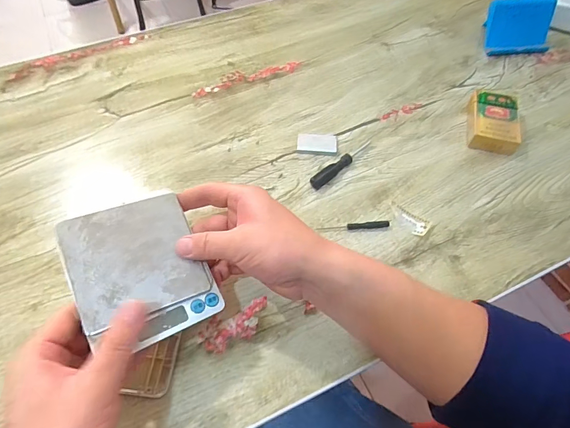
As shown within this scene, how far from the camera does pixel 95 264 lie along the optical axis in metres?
0.294

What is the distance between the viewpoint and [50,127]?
49.2cm

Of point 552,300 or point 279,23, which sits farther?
point 552,300

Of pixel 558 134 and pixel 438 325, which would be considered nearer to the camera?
pixel 438 325

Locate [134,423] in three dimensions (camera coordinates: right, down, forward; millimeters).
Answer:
(-128, 178, 309)

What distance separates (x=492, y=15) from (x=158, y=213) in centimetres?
57.6

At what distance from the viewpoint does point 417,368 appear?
286 millimetres

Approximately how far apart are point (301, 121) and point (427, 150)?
16.9 cm

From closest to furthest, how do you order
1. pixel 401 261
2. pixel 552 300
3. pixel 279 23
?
pixel 401 261
pixel 279 23
pixel 552 300

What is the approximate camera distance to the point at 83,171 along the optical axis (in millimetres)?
452

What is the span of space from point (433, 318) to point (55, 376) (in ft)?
0.878

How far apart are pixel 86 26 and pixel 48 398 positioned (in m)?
2.071

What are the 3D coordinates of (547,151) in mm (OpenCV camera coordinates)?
(333, -80, 468)

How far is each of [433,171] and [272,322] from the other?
0.890ft

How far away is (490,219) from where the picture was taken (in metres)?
0.419

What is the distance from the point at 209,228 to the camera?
1.118 feet

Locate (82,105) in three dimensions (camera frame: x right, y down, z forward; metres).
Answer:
(-0.284, -0.152, 0.512)

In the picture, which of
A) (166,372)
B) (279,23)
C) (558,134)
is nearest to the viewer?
(166,372)

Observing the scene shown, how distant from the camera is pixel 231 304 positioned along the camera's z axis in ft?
1.194

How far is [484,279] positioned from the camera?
383 mm

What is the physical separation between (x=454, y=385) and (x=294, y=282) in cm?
14.1

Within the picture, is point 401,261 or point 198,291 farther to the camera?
point 401,261

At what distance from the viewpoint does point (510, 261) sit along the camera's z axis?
0.393 metres
